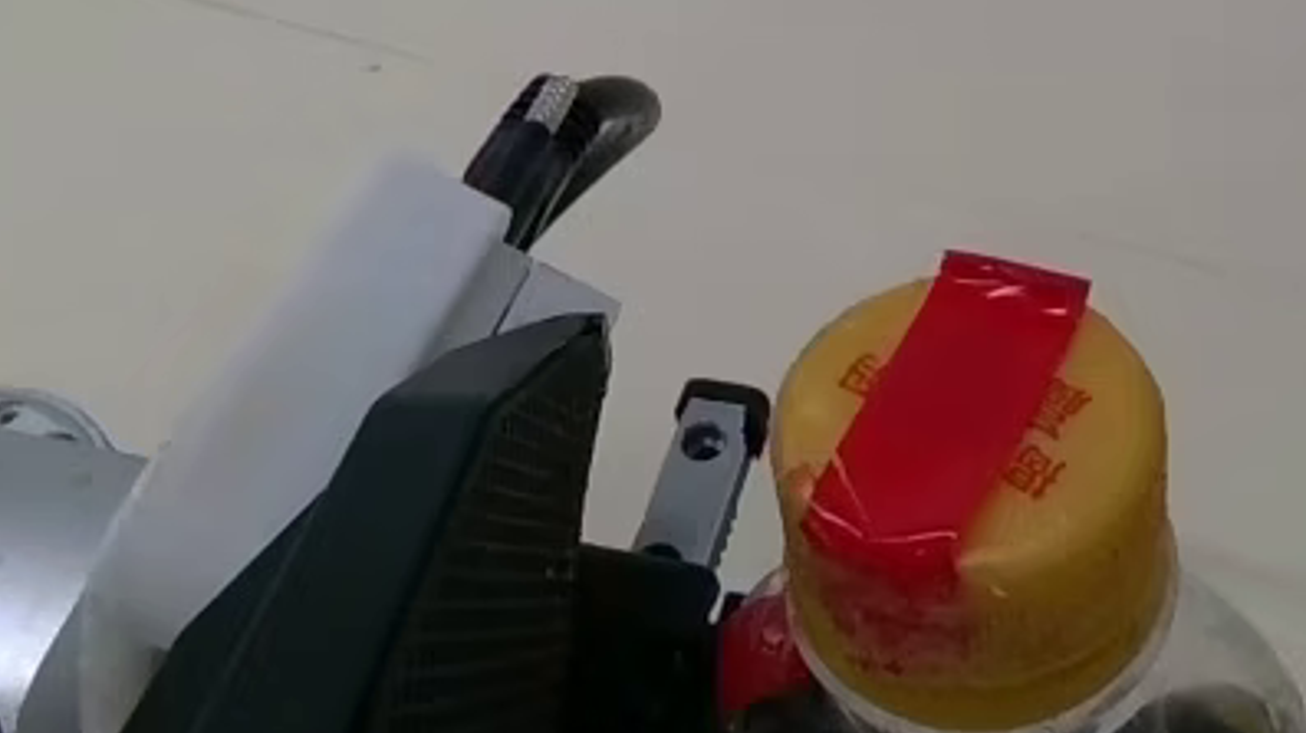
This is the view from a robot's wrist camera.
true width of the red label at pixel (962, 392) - 1.2 centimetres
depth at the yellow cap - 8.9 centimetres
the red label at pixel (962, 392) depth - 9.5 centimetres
